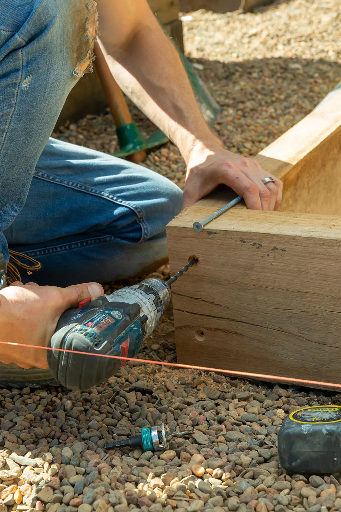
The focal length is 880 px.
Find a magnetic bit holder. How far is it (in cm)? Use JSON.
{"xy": [150, 439], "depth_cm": 104.3}
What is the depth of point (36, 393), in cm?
118.4
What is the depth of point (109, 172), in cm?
148.6
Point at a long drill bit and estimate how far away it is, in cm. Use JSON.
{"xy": [182, 271], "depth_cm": 115.6}
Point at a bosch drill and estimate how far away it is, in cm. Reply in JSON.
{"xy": [107, 331], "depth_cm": 100.6}
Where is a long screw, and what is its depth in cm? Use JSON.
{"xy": [216, 214], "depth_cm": 115.4}
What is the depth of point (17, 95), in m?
1.087
